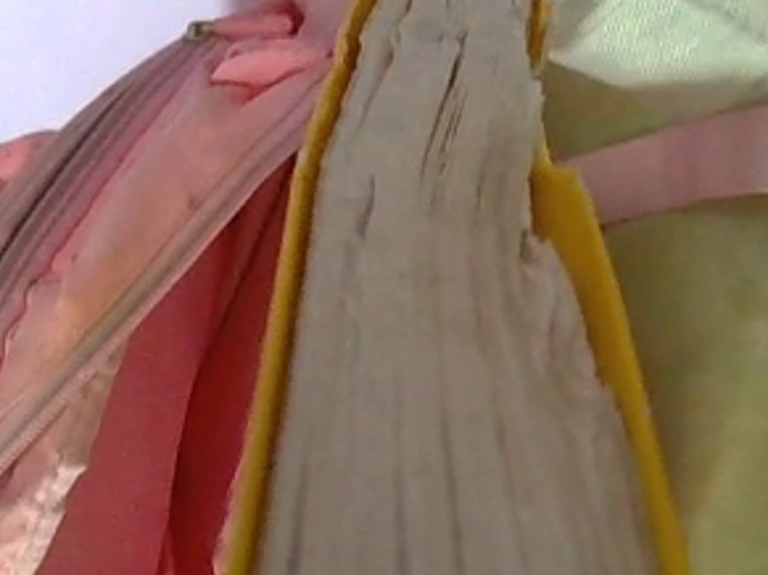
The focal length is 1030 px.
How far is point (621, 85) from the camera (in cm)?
31.0
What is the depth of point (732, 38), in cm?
28.1
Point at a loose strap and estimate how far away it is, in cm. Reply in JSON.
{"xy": [737, 154], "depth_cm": 31.3}
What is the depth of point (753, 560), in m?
0.289
